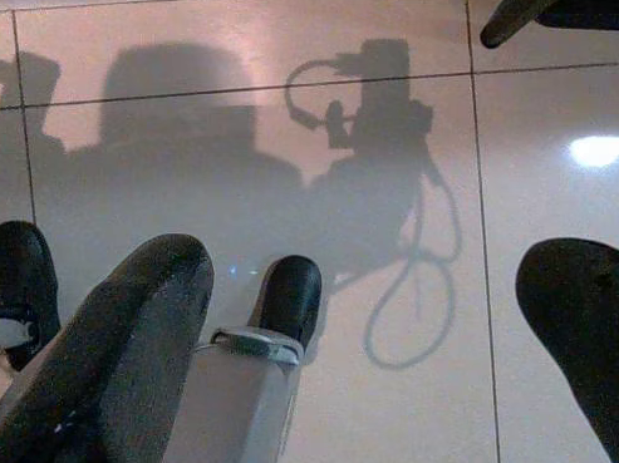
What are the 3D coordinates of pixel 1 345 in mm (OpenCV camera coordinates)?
(-326, 121, 547)

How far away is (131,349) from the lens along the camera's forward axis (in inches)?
2.63

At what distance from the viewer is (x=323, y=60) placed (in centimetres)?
63.5

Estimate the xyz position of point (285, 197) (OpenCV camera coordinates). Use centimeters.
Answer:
(-3.0, -4.3, 64.4)

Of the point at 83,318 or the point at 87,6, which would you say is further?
the point at 87,6

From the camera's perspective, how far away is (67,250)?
0.651 meters

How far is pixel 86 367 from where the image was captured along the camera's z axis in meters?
0.062

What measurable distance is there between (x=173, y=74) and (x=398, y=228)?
1.125 feet

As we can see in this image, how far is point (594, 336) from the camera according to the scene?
3.15 inches

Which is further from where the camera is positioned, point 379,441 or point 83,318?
point 379,441

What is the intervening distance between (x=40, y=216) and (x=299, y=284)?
33.7 centimetres

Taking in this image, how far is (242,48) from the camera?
635 mm

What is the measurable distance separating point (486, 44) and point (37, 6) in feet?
1.844

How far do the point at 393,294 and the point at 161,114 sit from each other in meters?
0.372

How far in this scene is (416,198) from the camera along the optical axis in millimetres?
644

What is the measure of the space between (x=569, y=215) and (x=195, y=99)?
0.502 meters

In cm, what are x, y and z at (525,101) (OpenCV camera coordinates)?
(27.7, -16.7, 63.6)

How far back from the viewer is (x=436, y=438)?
2.174 feet

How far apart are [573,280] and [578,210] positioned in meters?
0.637

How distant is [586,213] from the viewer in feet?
2.112
